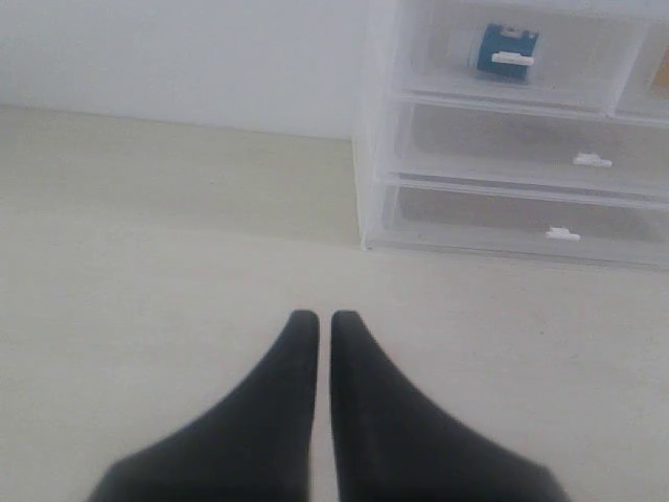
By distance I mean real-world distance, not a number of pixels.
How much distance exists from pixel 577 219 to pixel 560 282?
0.194 ft

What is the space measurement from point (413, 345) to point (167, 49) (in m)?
0.467

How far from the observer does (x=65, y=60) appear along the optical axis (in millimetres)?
635

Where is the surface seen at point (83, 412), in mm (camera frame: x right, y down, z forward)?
(-144, 107, 300)

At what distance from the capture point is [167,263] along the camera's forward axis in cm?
42.6

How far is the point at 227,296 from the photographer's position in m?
0.398

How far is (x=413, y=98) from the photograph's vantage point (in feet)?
1.309

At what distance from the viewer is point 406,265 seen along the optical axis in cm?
45.7

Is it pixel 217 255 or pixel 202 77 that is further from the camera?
pixel 202 77

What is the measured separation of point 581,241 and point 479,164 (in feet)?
0.416

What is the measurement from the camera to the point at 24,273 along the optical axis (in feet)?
1.307

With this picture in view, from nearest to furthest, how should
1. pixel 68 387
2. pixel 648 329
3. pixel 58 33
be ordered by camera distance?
pixel 68 387
pixel 648 329
pixel 58 33

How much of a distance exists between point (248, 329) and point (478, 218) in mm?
238

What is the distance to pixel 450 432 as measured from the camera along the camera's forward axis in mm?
68

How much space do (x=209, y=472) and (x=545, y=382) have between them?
351 millimetres

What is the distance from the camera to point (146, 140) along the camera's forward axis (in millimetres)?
628

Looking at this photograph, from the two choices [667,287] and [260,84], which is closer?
[667,287]

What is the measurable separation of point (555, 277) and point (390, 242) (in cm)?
15.0

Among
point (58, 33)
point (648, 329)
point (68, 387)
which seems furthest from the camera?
point (58, 33)

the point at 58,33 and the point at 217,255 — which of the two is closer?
the point at 217,255

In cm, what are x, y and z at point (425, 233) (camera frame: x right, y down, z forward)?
(8.7, 0.5, 47.9)

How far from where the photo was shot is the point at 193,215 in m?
0.493

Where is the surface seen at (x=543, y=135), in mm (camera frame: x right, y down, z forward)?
(172, -76, 423)
